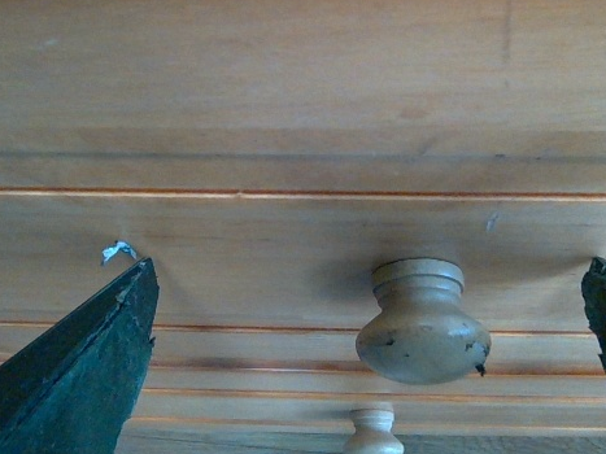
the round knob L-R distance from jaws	Right 1.0 centimetres.
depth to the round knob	9.1 centimetres.
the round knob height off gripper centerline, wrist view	Down 0.1 centimetres.
